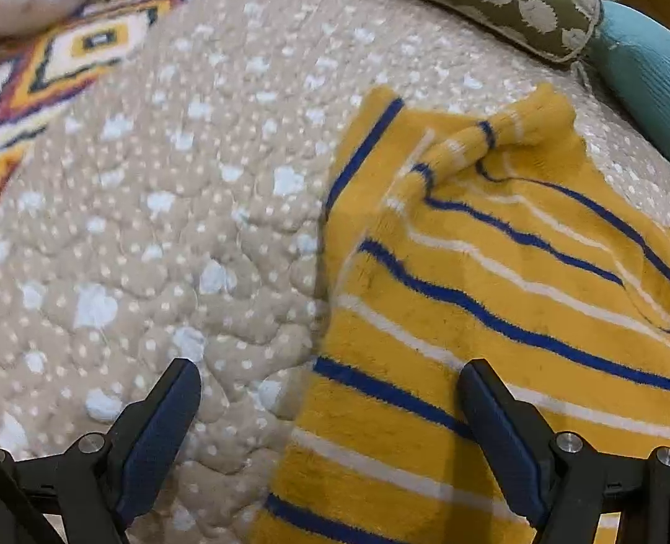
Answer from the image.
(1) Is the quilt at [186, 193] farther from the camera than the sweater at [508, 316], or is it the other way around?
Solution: The quilt.
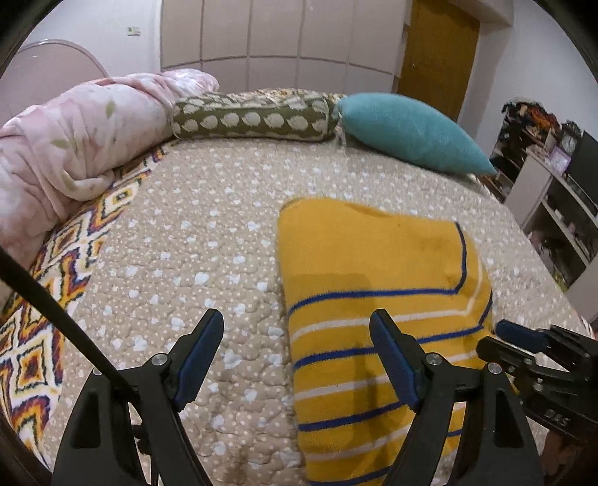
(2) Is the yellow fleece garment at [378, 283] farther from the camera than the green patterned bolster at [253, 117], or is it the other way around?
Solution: The green patterned bolster.
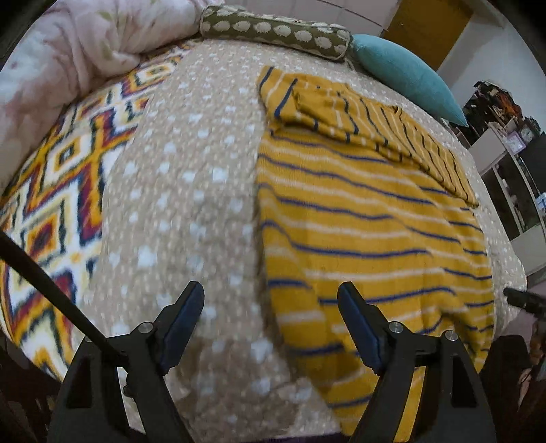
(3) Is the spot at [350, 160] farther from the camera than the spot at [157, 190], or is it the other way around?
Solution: The spot at [350, 160].
